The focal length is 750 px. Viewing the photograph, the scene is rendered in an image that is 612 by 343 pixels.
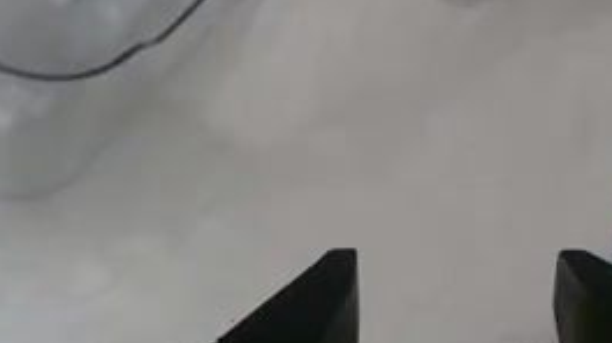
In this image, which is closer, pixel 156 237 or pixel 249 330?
pixel 249 330

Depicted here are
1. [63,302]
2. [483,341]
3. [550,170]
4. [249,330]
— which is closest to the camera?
[249,330]

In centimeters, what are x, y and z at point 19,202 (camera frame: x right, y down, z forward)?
(-11.5, 1.3, 32.1)

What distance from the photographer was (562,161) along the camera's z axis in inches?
17.39

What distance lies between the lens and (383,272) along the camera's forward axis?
1.199 ft

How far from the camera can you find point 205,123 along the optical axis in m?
0.367

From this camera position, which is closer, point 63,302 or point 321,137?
point 63,302

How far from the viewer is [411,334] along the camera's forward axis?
1.167 ft

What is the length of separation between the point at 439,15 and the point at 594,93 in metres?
0.119

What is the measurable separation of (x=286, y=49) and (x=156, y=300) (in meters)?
0.153

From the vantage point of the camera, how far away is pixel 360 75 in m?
0.415

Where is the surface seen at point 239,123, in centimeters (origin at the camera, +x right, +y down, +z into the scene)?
(-3.1, -2.3, 37.4)

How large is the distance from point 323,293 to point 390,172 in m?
0.306

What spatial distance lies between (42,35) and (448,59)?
8.80 inches

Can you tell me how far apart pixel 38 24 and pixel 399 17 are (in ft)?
0.658

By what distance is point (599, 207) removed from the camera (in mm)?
436

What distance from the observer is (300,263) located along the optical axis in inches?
13.87

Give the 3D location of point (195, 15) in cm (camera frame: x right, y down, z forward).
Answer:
(-5.5, -8.1, 39.4)

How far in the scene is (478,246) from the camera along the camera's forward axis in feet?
1.284

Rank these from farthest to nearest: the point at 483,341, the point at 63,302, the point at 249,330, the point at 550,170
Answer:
the point at 550,170
the point at 483,341
the point at 63,302
the point at 249,330

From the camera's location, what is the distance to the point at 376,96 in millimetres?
413

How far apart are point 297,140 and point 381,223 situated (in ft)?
0.195

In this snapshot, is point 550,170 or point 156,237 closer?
point 156,237
